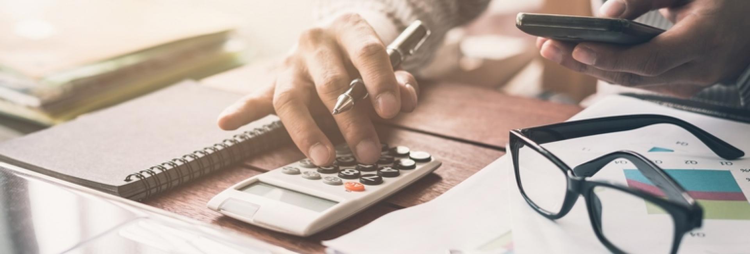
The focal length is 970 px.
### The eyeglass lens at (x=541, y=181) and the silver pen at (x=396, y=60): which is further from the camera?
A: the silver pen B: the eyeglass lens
A: the silver pen

